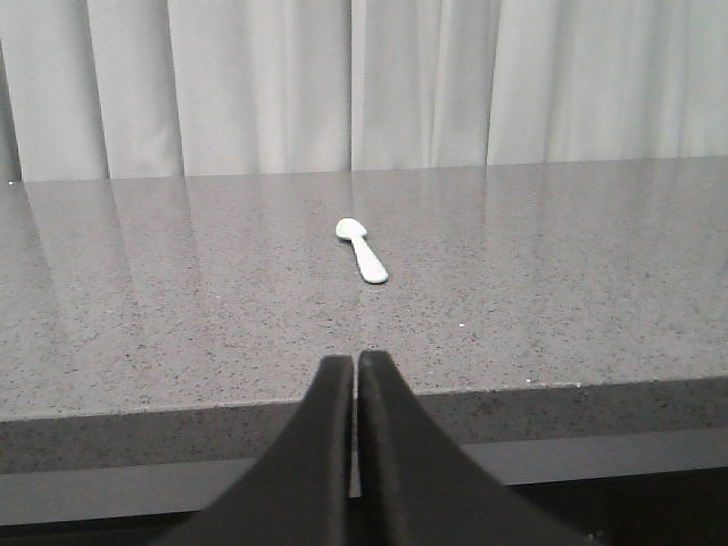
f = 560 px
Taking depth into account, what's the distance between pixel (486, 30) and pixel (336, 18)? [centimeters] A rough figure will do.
23 centimeters
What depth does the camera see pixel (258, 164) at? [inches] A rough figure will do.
37 inches
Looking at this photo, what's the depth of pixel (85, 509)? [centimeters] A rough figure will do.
37 centimeters
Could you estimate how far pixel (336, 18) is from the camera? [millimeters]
873 millimeters
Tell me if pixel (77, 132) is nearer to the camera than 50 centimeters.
no
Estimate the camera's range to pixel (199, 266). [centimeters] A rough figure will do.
55 centimeters
